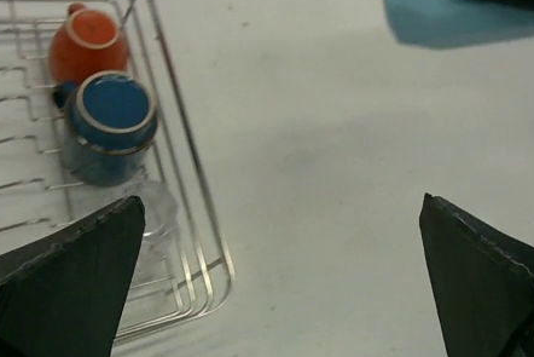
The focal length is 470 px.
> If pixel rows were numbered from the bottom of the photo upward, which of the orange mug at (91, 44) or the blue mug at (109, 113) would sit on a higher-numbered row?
the orange mug
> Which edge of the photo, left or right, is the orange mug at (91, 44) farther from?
right
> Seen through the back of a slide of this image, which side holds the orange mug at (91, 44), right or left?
right
